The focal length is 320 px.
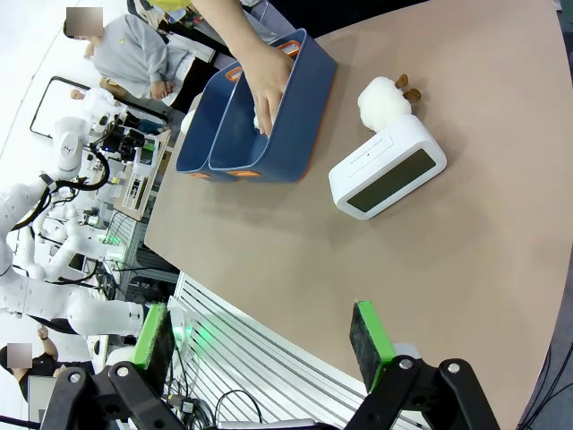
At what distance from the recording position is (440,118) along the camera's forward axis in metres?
0.376

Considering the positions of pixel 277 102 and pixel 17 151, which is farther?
pixel 17 151

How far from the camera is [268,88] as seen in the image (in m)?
0.517

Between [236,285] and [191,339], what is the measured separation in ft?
1.693

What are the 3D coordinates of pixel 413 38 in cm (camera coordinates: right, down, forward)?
(20.5, -29.8, 44.3)

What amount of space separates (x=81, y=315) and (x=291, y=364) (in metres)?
0.633

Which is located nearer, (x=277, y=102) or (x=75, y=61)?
(x=277, y=102)

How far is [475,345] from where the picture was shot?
0.274 metres

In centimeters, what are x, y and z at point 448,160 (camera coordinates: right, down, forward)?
(19.5, -7.3, 35.6)

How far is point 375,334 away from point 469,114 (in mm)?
354

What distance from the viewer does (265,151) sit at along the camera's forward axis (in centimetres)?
47.9

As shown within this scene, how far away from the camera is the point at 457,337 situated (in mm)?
292

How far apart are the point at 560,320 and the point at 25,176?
16.244ft

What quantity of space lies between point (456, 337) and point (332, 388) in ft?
1.125

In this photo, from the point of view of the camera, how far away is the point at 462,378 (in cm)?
8.1

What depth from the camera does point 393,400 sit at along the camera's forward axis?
0.251ft

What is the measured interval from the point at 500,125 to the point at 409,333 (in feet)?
0.861

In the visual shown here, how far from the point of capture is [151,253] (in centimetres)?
222.7

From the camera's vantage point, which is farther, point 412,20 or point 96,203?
point 96,203

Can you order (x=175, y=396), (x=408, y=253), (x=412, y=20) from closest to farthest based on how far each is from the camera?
(x=408, y=253) < (x=412, y=20) < (x=175, y=396)

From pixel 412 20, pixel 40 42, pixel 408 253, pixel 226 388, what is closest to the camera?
pixel 408 253

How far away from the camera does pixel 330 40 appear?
1.999 ft

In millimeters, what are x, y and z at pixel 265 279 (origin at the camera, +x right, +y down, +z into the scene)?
(-37, 100, 546)
